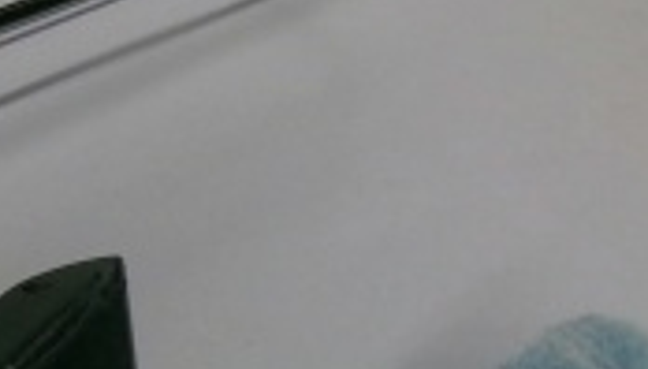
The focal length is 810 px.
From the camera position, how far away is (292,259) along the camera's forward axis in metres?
0.176

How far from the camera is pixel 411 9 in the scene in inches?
9.21

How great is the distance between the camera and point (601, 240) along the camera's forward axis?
0.183 m

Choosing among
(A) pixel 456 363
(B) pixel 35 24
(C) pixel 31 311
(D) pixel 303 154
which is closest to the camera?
(C) pixel 31 311

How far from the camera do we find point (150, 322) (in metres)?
0.164

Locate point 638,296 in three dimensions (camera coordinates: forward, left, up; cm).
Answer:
(17.3, -7.0, -2.5)

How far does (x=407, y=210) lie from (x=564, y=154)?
0.046 metres

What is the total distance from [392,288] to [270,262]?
2.7cm

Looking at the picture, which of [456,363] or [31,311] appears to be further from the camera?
[456,363]

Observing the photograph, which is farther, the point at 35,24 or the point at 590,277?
the point at 35,24

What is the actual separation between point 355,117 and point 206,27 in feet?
0.164

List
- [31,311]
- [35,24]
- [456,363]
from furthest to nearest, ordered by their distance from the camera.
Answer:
[35,24]
[456,363]
[31,311]

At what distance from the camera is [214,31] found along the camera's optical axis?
22.2 centimetres

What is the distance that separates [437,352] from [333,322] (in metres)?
0.022

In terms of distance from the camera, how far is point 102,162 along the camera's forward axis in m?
0.191

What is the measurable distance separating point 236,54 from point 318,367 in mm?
94

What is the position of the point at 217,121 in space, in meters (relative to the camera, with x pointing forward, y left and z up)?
(0.202, 0.025, 0.015)

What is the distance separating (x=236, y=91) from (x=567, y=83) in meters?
0.089

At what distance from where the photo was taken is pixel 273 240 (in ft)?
0.586

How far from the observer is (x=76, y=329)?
0.079m

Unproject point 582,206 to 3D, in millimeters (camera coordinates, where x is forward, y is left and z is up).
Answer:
(189, -62, -5)

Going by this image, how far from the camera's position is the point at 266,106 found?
0.206 m

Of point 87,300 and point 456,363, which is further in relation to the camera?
point 456,363
